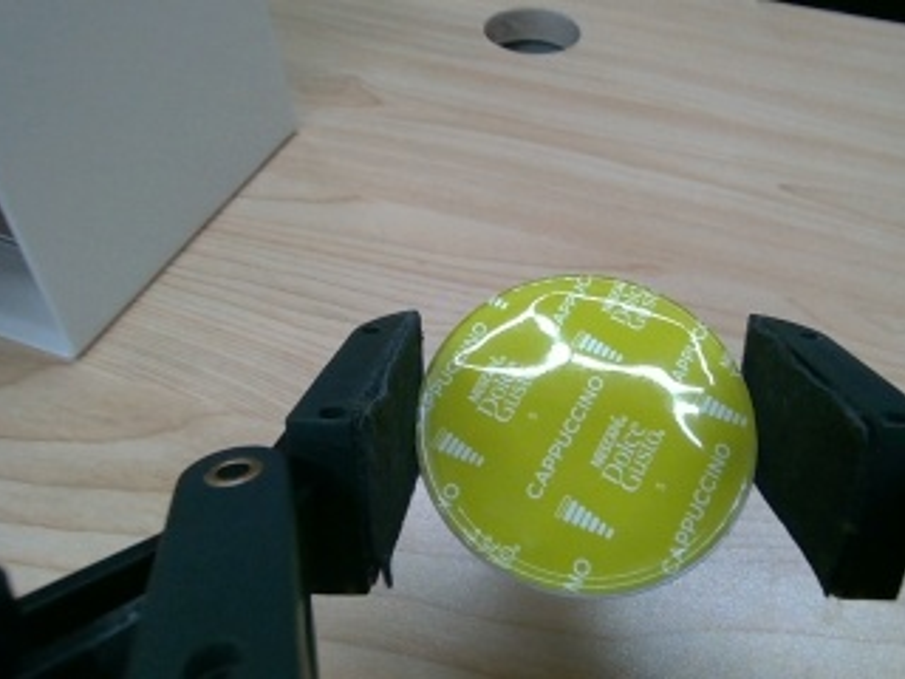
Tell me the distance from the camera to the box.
17.0 cm
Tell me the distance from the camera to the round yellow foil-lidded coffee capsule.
9.2 cm
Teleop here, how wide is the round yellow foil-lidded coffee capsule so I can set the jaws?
5.1 cm
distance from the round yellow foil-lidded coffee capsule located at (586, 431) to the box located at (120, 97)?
16.6 cm
